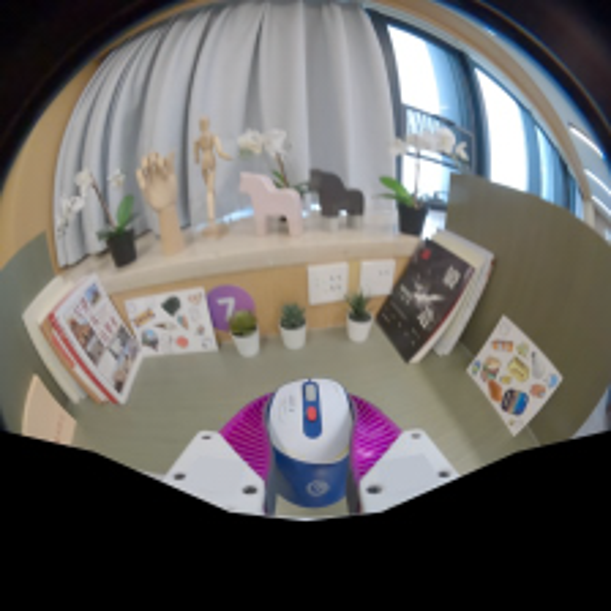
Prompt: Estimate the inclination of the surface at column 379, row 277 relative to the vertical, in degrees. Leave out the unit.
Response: 4

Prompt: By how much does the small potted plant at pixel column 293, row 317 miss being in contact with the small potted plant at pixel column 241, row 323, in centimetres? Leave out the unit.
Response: 5

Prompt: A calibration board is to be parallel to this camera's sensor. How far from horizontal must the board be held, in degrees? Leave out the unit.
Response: 58

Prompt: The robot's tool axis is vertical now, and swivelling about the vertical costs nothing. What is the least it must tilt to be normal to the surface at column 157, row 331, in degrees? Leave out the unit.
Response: 80

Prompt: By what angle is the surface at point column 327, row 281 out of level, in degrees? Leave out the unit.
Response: 85

